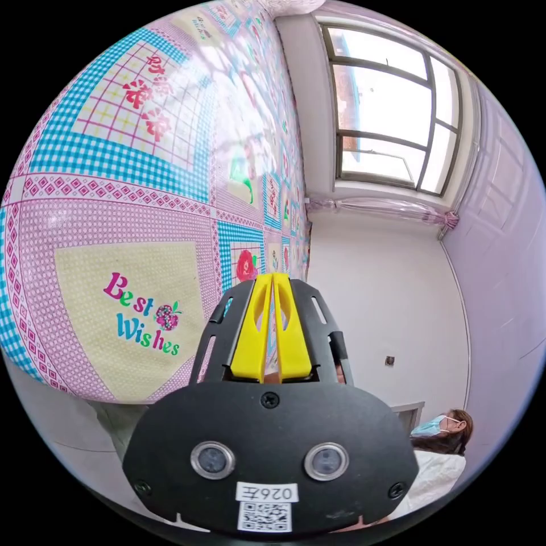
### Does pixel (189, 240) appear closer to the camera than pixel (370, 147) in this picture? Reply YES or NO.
YES.

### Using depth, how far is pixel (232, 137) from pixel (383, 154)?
227.4 cm.

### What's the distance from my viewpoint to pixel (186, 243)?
24.9 cm.

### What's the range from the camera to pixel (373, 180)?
174.7 cm.

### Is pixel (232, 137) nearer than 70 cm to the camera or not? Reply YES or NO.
YES.

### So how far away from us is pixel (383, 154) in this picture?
144.3 cm.

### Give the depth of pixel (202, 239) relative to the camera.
28.8 cm.

